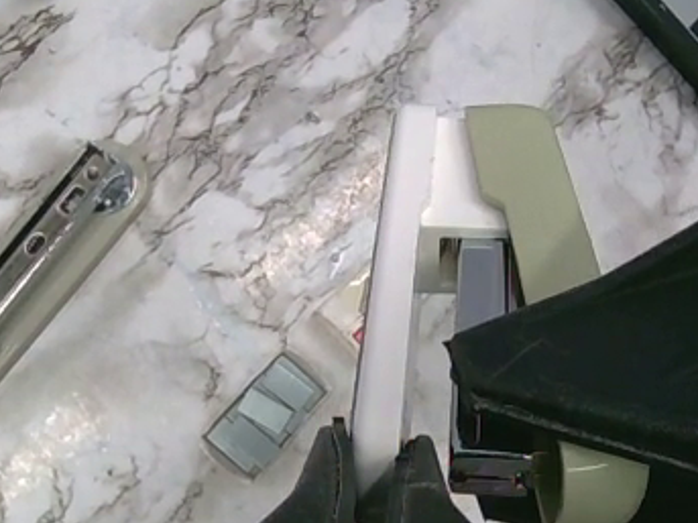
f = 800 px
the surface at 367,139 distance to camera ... 0.406 metres.
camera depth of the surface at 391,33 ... 0.421 metres.
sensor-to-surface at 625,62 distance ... 0.447 metres.
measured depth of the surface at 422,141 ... 0.169 metres.
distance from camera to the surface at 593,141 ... 0.432 metres.
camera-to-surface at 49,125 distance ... 0.378 metres.
